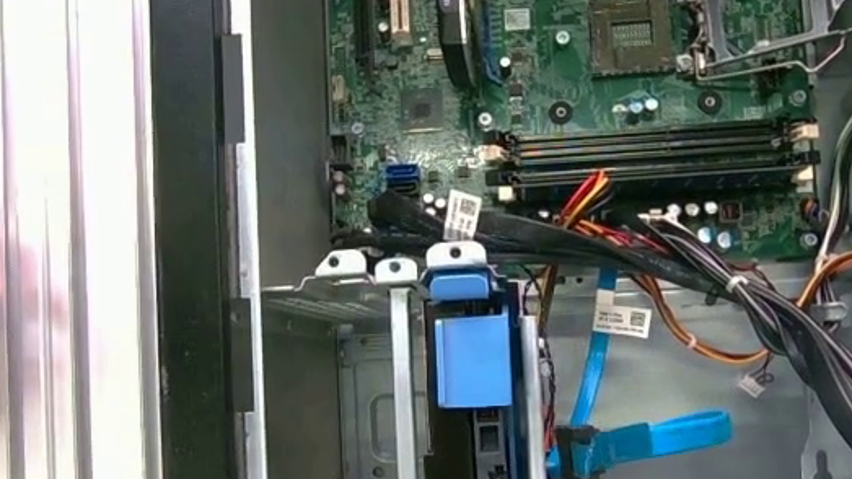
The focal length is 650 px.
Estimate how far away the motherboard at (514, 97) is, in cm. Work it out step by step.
Real size ≈ 24.1 cm
Edge pixels: (331, 97), (810, 97)
Apparent size = 810 − 331 = 479 px
Distance = focal length × real size / apparent size = 650 × 24.1 / 479 = 32.7 cm
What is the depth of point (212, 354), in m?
0.175
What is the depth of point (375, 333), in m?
0.344
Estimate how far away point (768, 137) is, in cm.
31.5
